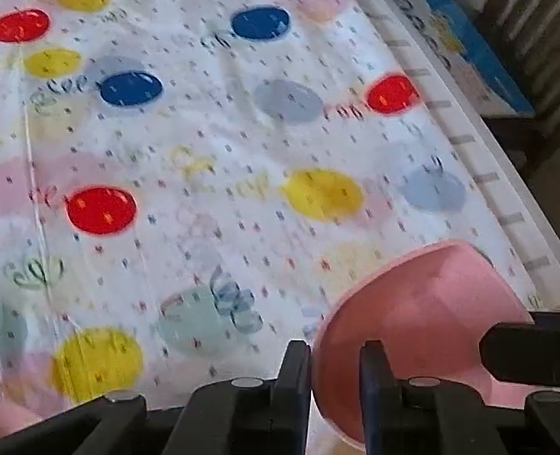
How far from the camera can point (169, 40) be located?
1.464 feet

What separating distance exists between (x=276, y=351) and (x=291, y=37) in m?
0.28

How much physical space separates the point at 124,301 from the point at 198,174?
10.3 cm

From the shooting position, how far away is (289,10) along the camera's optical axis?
490mm

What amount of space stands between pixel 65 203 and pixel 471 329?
26.7 centimetres

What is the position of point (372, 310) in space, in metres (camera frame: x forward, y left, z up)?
(0.164, -0.027, -0.024)

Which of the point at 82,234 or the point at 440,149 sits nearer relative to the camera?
the point at 82,234

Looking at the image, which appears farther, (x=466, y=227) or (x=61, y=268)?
(x=466, y=227)

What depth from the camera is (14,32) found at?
16.52 inches

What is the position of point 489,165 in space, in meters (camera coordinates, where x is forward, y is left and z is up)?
(0.432, -0.165, 0.049)

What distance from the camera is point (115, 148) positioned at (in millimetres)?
377

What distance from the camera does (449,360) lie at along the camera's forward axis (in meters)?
0.16

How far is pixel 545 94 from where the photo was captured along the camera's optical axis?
1.01 meters

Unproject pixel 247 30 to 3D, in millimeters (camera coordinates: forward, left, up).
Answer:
(468, 29, 167)

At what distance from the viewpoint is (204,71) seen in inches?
17.06

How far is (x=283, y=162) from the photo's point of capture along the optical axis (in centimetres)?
39.1

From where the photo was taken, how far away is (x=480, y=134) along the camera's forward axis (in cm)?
45.2

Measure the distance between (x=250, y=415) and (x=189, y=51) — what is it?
1.280 ft

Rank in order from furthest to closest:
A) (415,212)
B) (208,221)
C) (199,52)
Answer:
(199,52) > (415,212) > (208,221)

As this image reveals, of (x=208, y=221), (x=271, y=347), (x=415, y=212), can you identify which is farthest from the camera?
(x=415, y=212)

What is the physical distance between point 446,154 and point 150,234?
0.736 feet

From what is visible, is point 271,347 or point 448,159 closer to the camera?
point 271,347

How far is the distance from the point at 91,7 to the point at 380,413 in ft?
1.49
